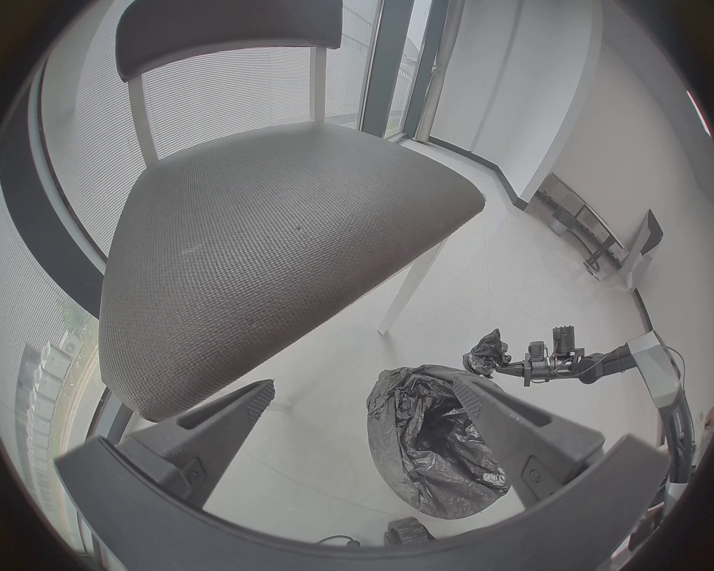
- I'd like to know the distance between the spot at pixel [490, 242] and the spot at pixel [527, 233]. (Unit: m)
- 0.610 m.
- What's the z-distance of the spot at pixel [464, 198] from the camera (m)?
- 0.178 m.
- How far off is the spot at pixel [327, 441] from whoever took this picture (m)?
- 0.367 m.
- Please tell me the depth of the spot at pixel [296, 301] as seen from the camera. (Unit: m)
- 0.088 m.
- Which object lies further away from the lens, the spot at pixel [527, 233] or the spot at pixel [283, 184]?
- The spot at pixel [527, 233].
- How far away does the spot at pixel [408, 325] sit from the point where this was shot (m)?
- 0.573 m.
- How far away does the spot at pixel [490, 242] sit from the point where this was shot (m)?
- 0.923 m.
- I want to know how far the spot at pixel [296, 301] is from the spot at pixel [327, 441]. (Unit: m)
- 0.451 m.
